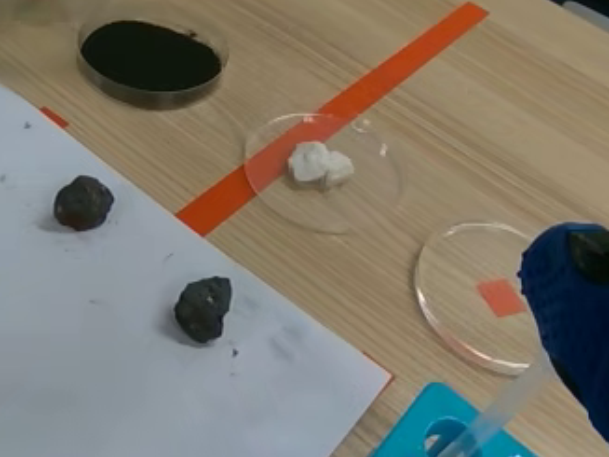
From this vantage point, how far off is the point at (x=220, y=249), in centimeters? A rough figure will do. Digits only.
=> 36
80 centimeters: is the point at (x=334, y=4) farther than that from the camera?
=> No
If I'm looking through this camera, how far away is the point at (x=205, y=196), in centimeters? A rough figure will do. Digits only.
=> 38
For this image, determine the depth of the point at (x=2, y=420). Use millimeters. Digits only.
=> 283
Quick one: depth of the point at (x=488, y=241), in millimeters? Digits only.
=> 392
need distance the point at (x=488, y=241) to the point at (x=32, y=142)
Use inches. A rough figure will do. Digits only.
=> 10
